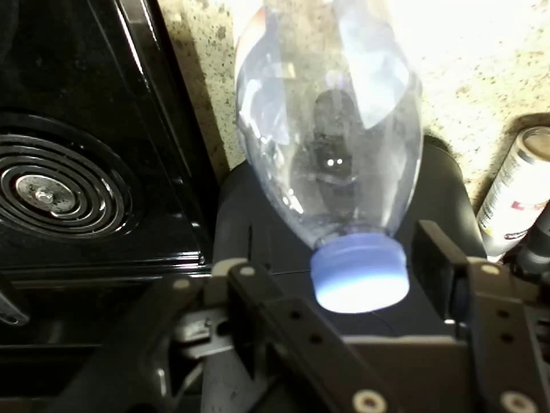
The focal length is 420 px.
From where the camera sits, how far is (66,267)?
52.2 cm

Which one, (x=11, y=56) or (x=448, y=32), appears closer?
(x=11, y=56)

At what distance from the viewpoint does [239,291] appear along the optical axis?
113 mm

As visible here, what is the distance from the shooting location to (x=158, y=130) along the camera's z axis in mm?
361

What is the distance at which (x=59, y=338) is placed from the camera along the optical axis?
1.595ft

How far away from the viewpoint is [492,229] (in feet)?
1.529

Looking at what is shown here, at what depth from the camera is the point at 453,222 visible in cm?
35.7

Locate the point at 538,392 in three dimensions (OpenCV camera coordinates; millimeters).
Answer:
(45, 32, 72)

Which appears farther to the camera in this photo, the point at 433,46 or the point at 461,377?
the point at 433,46

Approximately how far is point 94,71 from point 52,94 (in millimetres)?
44

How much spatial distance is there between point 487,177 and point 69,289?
0.517 meters

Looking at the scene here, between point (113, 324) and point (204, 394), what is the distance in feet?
0.719

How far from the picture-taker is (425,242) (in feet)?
0.513

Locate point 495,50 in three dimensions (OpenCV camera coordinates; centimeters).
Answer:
(18.2, -12.9, 35.1)

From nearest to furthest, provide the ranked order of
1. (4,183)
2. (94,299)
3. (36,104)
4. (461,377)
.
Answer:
(461,377) → (36,104) → (4,183) → (94,299)

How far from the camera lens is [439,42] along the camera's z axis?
0.345m

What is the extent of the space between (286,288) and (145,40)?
0.699ft

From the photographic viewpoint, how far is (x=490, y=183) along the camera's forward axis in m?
0.475

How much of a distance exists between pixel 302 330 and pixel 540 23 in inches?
14.09

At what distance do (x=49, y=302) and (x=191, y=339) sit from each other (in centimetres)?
49.0

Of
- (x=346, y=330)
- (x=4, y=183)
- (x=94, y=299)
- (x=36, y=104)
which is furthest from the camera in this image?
(x=94, y=299)

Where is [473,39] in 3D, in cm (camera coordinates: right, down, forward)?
(16.1, -13.5, 34.4)

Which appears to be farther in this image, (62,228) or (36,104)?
(62,228)
